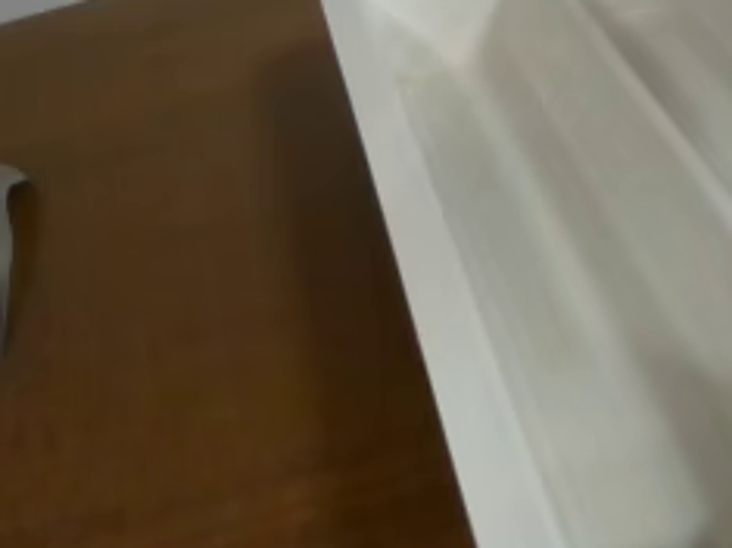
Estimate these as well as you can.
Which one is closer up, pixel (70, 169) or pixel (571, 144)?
pixel (571, 144)

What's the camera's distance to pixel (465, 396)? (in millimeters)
254 mm

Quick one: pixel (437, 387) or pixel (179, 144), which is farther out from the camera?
pixel (179, 144)

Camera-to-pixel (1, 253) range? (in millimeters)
418 mm

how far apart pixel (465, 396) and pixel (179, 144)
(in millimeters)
249 mm

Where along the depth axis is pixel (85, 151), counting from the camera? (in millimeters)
471 mm

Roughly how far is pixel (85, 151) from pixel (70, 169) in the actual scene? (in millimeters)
14 mm

